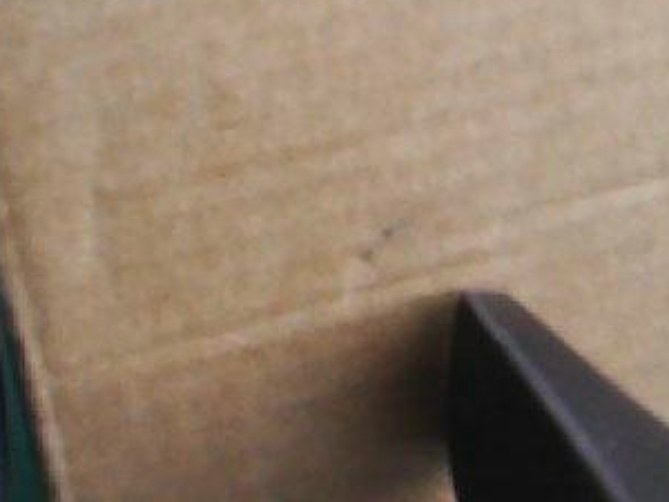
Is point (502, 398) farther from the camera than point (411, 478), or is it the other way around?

point (411, 478)

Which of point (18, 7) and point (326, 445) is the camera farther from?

point (326, 445)

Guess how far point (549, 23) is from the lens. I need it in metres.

0.113

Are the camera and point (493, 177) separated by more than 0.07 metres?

Yes.

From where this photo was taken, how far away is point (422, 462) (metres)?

0.128

